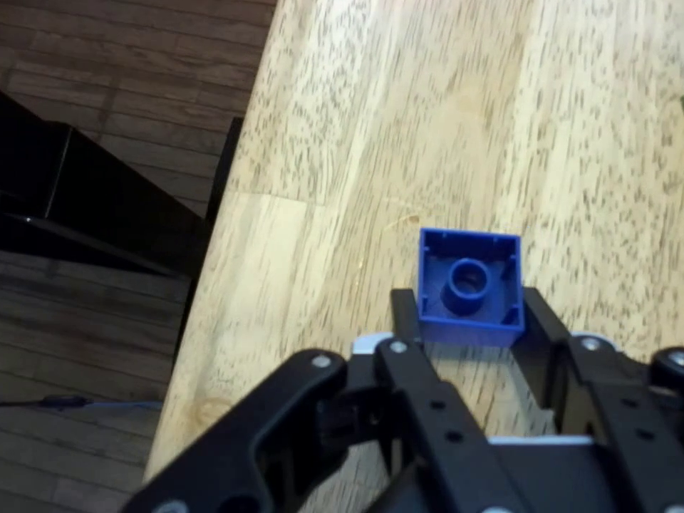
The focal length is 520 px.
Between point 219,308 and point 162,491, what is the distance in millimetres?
122

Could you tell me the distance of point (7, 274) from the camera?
123.7 cm

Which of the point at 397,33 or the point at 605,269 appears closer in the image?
the point at 605,269

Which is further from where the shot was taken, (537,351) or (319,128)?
(319,128)

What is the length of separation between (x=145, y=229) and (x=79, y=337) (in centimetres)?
63.0

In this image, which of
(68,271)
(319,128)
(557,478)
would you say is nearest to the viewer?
(557,478)

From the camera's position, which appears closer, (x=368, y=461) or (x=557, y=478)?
(x=557, y=478)

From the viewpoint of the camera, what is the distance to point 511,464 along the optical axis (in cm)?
8.9

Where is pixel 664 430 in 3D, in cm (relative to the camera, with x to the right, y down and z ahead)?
(5.5, 3.0, 8.7)

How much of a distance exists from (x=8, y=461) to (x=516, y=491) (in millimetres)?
1390

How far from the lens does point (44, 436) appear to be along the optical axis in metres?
1.17

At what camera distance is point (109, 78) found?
4.284ft

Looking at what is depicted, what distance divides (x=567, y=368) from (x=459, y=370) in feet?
0.23

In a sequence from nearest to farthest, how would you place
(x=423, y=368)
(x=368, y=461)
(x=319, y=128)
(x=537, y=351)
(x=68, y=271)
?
(x=423, y=368) → (x=537, y=351) → (x=368, y=461) → (x=319, y=128) → (x=68, y=271)

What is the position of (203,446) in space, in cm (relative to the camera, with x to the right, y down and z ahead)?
(-2.4, 3.4, 9.4)

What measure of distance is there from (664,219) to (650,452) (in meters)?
0.14

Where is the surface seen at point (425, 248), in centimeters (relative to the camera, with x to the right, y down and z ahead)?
(2.6, -0.3, 16.2)

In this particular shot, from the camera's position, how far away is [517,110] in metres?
0.20

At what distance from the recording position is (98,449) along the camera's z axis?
114.8cm

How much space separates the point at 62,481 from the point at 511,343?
4.157 ft

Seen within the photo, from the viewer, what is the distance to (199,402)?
0.20m

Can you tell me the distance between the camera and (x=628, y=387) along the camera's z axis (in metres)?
0.10

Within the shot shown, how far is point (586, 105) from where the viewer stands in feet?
0.65
